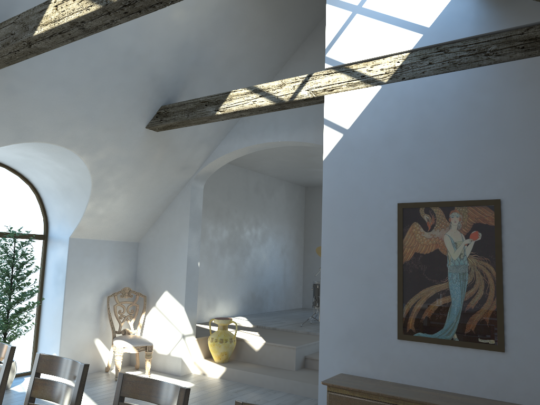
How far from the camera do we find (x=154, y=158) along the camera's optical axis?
597 cm

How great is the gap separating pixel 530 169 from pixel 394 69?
52.3 inches

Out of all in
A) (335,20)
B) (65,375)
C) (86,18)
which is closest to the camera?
(65,375)

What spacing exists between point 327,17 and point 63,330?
4.96m

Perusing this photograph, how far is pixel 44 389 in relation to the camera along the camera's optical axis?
106 inches

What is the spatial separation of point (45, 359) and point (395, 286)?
2473mm

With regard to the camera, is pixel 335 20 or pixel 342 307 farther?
pixel 335 20

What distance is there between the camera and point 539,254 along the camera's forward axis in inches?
123

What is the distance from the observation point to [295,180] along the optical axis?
419 inches

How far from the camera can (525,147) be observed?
10.7ft

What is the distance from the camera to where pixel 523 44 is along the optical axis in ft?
11.1

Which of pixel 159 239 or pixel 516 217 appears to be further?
pixel 159 239

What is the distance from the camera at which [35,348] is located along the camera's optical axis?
20.5 ft

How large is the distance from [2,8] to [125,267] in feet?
13.4

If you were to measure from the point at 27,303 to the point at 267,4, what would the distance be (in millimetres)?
4864

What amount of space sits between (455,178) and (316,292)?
5.39 metres

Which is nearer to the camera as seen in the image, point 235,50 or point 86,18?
point 86,18

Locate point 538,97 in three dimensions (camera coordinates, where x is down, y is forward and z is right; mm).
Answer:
(-728, 3253, 1865)

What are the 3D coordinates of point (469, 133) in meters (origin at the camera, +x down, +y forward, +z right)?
(-0.52, 3.48, 1.48)

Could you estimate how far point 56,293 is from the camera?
618 cm

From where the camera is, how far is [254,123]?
6206 millimetres

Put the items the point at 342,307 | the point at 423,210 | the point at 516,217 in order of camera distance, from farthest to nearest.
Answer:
1. the point at 342,307
2. the point at 423,210
3. the point at 516,217

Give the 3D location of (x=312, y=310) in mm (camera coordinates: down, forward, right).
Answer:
(2481, 10759, 989)
